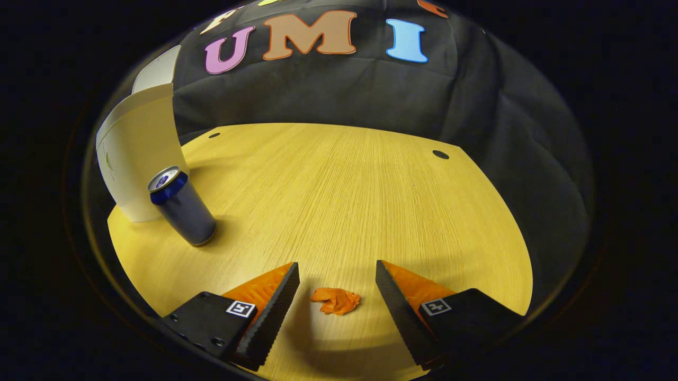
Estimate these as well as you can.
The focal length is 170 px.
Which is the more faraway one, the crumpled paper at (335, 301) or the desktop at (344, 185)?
The desktop
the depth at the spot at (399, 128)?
609 mm
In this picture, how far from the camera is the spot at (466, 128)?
521 mm
